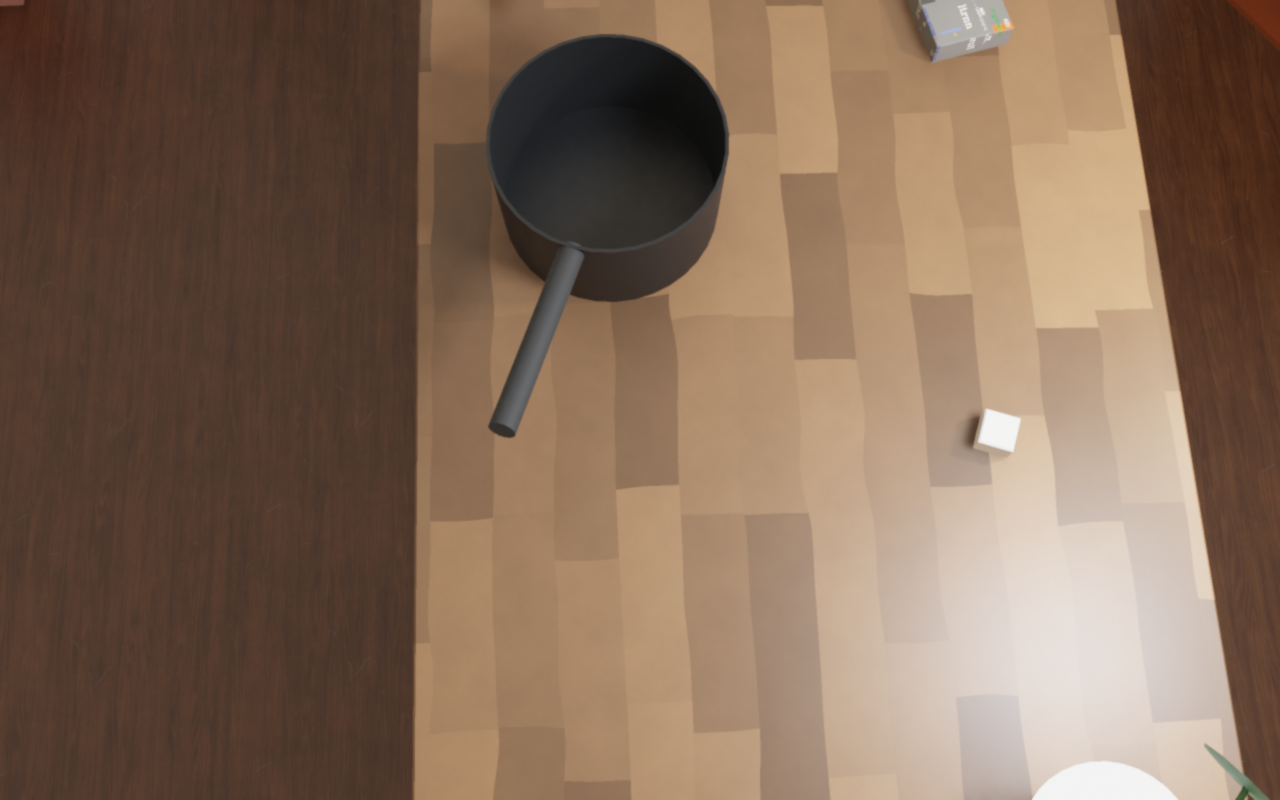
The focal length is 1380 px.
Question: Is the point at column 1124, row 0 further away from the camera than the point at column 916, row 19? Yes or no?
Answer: yes

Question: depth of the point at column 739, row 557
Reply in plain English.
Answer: It's 1148 millimetres away.

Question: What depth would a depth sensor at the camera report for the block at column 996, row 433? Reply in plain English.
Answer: 1157 millimetres from the camera.

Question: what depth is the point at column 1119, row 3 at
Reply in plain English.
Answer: 2359 millimetres or so.

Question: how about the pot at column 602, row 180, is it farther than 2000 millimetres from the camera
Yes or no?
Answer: no

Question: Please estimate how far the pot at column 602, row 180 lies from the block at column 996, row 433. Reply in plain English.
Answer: I'd say 411 millimetres.

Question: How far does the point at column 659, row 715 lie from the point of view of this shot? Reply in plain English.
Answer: That's 1110 millimetres.

